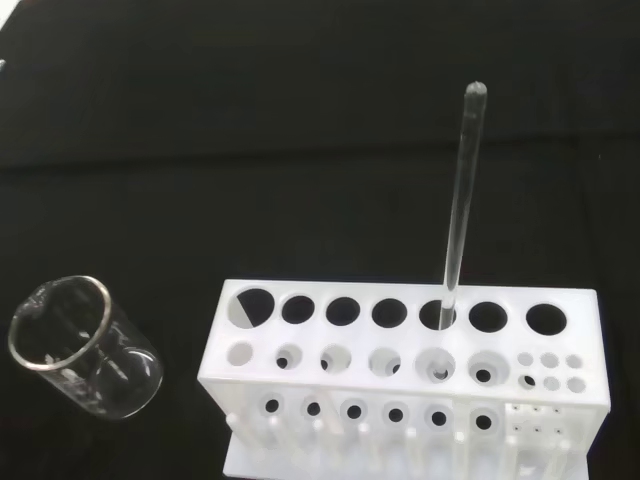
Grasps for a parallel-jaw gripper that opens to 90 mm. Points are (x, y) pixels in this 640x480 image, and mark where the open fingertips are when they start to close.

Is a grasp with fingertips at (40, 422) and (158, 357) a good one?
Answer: No

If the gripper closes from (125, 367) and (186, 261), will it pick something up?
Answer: No

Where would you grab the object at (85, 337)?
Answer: [[26, 392], [133, 295]]

